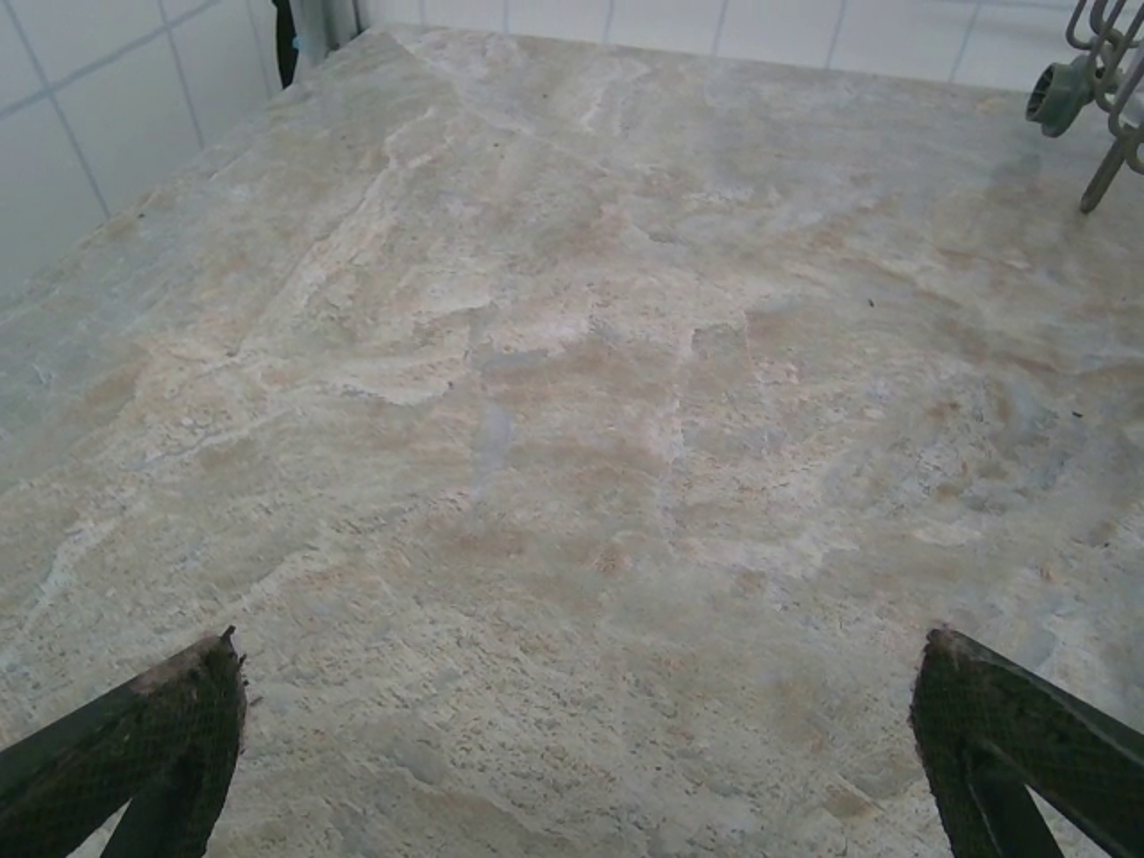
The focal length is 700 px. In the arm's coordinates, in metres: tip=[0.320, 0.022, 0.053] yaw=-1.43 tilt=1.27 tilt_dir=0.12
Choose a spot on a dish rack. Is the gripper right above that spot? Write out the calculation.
Dish rack: at (1105, 72)
Where the gripper would land: (564, 797)
Error right in the picture: about 0.256 m
Error up in the picture: about 0.309 m
Picture right, in the arm's axes = (cos(yaw), sin(yaw)) = (cos(-1.43), sin(-1.43)) = (0.140, -0.990)
Picture up, in the arm's axes = (-sin(yaw), cos(yaw)) = (0.990, 0.140)
Move = error right * picture right + error up * picture up = 0.256 * (0.140, -0.990) + 0.309 * (0.990, 0.140) = (0.342, -0.210) m
Goal = tip + move = (0.320, 0.022) + (0.342, -0.210) = (0.662, -0.188) m
Distance to move = sqrt(0.342^2 + (-0.210)^2) = 0.401 m
Lined up (within 0.02 m)? 0.401 >= 0.02, so no
